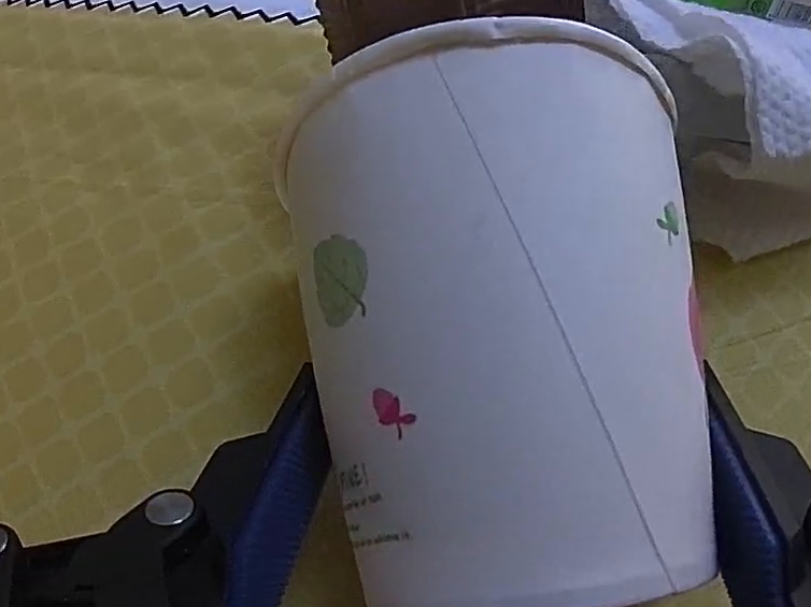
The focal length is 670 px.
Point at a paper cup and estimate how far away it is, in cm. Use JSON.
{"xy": [502, 304], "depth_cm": 8.1}
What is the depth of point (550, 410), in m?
0.077
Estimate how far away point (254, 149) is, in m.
0.170
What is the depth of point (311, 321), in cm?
9.7
